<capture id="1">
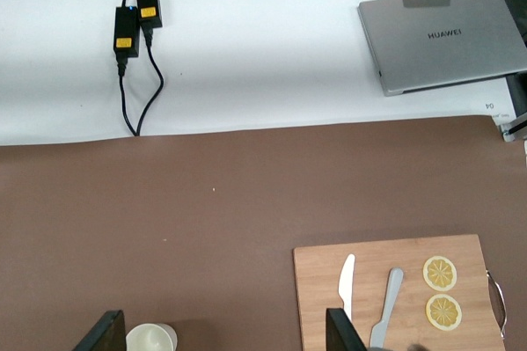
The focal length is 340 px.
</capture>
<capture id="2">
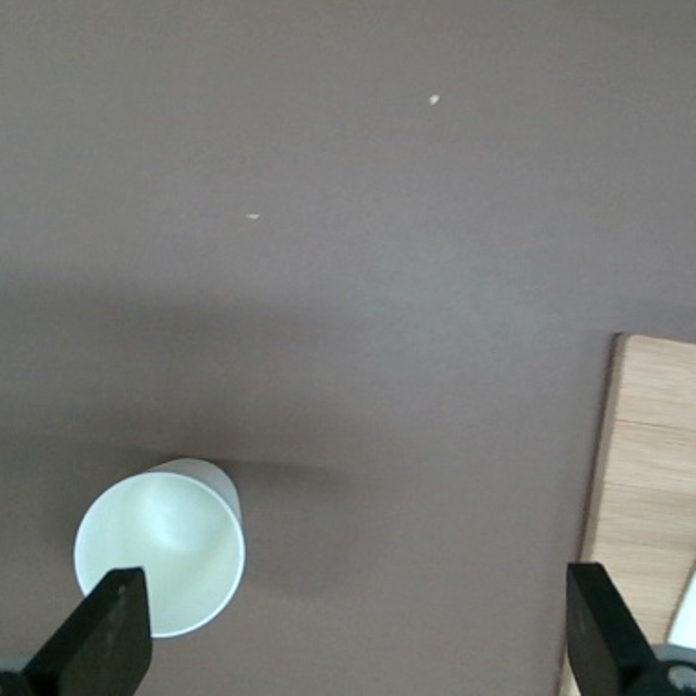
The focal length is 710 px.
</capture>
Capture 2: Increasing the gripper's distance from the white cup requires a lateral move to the right.
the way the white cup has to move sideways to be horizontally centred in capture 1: right.
